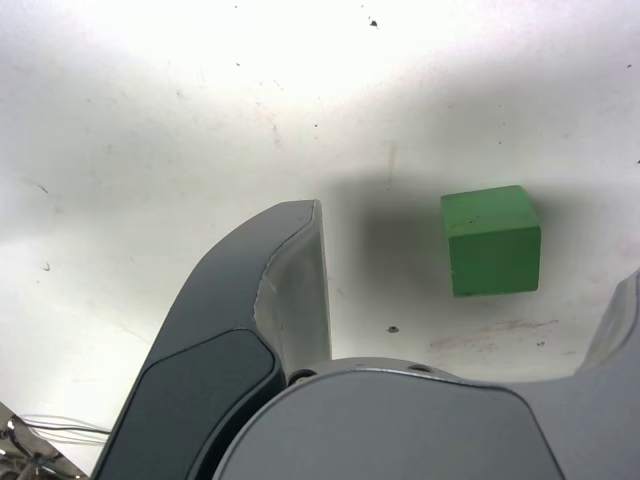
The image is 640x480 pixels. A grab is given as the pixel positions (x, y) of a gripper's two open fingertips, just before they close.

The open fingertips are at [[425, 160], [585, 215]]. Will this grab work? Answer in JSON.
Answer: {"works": false, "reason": "slips"}

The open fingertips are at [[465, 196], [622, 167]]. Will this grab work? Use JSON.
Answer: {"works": false, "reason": "finger_hits_object"}

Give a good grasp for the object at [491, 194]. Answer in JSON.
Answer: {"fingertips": [[422, 237], [546, 223]]}

